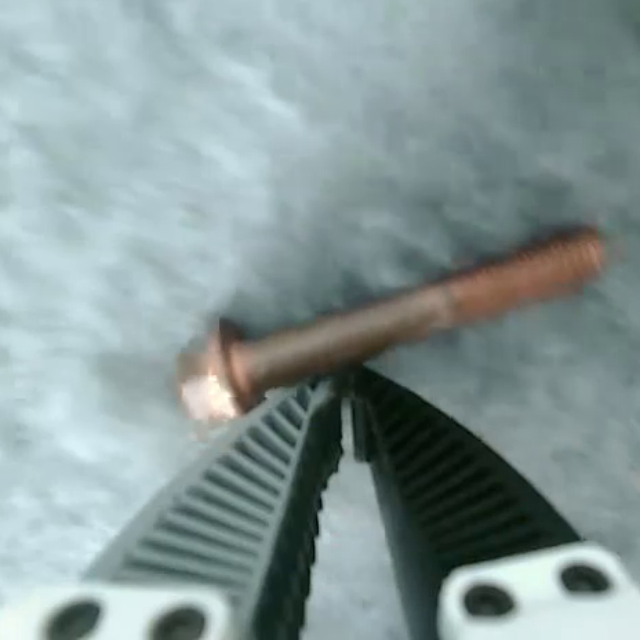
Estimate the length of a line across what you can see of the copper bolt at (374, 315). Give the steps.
Physical span: about 8.3 cm
Endpoints: (178, 389), (597, 232)
Span in pixels = sqrt((597 - 178)^2 + (389 - 232)^2) = 447 px
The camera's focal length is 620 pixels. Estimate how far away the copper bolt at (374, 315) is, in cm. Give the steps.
Depth = focal length * physical span / span in pixels = 620 * 8.3 / 447 = 11.5 cm
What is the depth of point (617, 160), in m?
0.112
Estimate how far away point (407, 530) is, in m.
0.090
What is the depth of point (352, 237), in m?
0.115
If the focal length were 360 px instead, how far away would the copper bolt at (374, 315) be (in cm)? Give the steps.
Depth = focal length * physical span / span in pixels = 360 * 8.3 / 447 = 6.7 cm
